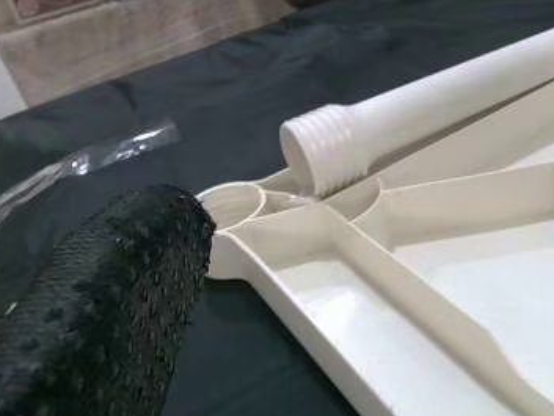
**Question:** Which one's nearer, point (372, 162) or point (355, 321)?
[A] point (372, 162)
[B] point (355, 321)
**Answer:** B

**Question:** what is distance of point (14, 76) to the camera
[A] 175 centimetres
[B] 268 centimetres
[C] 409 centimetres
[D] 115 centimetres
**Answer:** D

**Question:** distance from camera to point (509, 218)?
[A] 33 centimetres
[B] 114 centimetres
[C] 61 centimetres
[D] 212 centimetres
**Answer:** A

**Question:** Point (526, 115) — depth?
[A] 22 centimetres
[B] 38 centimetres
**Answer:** B

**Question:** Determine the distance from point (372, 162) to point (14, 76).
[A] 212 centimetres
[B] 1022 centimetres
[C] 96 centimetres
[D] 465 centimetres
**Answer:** C

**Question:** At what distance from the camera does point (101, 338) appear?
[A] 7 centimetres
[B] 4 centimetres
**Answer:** A

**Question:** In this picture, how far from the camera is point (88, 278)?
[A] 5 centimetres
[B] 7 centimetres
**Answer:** B

